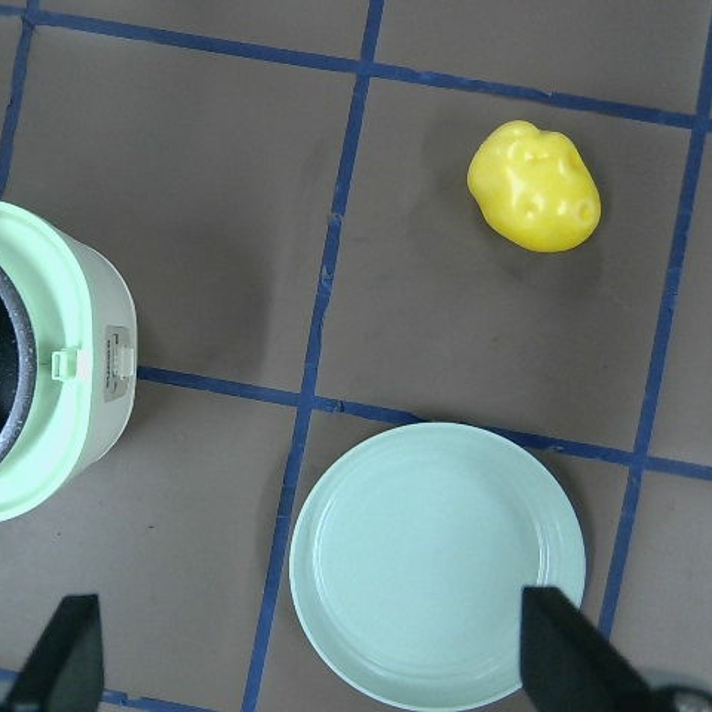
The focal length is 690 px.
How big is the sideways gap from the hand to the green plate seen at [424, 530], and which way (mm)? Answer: right by 107
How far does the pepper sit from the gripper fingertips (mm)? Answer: 363
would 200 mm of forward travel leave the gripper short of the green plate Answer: Yes.
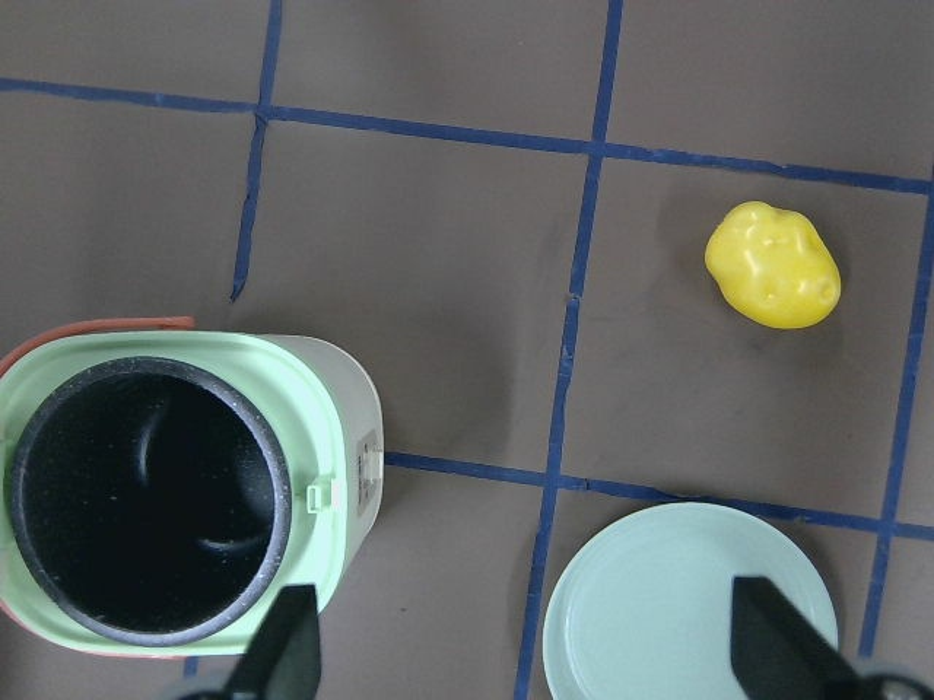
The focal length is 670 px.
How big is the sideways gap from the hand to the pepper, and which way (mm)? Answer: right by 181
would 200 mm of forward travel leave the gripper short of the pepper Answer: Yes.
